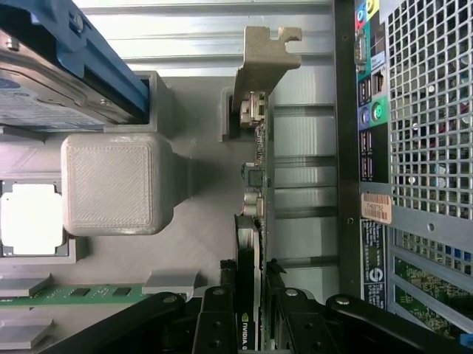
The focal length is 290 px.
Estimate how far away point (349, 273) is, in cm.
21.5
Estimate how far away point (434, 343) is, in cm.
7.6
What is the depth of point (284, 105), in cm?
22.8
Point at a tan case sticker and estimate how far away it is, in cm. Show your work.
Pixel: (377, 206)
Endpoints: (376, 194), (376, 220)
Size in the image = 220 - 194 = 26 px
Physical size ≈ 1.7 cm
Depth = focal length × physical size / size in the image = 290 × 1.7 / 26 = 19.0 cm
